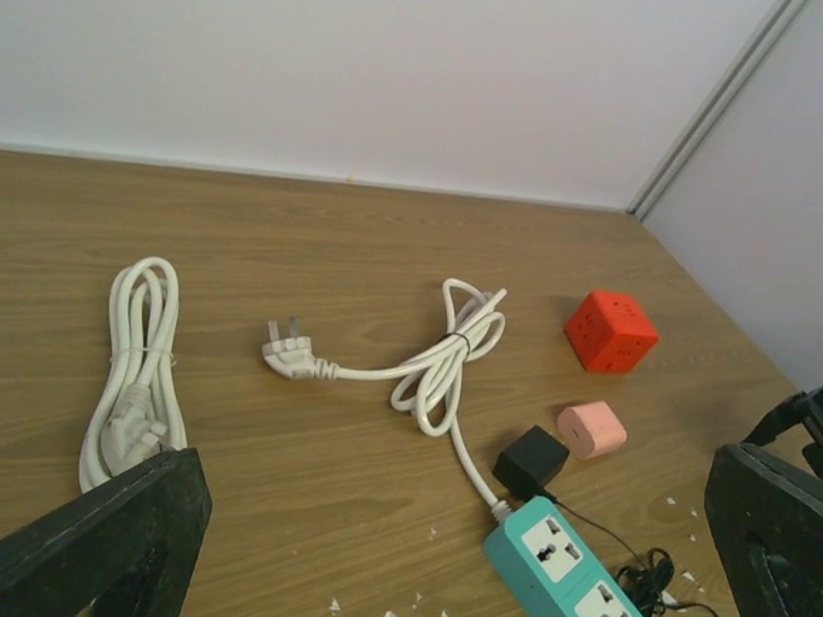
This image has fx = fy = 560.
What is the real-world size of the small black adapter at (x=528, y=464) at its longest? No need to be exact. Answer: ~2 inches.
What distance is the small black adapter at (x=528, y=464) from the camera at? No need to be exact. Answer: ~16 inches.
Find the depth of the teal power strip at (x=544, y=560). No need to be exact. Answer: ~14 inches.
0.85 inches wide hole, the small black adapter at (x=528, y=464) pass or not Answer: No.
